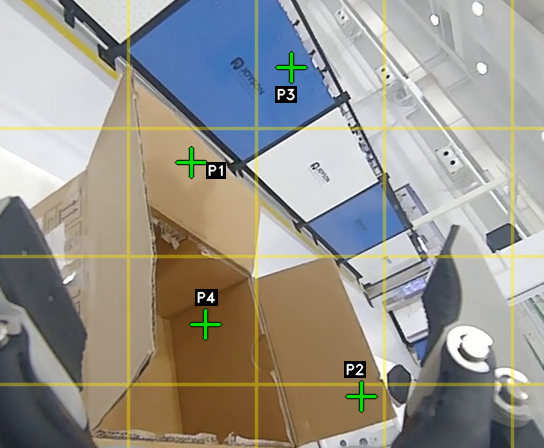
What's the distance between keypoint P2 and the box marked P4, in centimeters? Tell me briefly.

Best guess: 23.2 cm.

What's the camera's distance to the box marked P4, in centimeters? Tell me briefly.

That's 60.0 cm.

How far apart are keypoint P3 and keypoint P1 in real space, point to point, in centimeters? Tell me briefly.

It comes to 252.4 cm.

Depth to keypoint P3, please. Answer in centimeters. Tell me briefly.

Depth: 282.1 cm.

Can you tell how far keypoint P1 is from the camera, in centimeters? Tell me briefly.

Maybe 51.4 cm.

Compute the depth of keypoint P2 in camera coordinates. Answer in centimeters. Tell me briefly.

49.1 cm or so.

